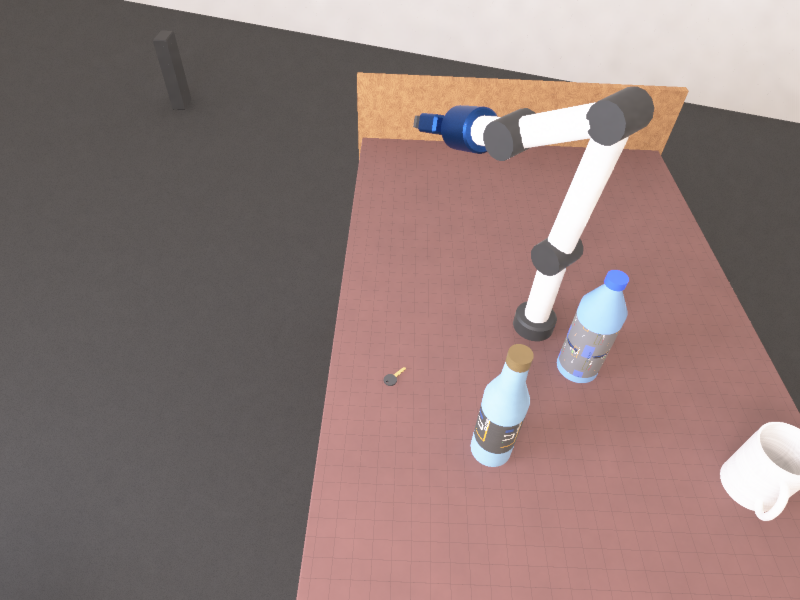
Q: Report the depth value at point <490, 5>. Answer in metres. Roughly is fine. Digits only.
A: 2.9
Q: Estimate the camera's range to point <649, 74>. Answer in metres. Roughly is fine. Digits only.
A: 2.9
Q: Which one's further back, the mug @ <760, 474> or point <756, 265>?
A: point <756, 265>
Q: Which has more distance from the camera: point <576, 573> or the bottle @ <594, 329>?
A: bottle @ <594, 329>
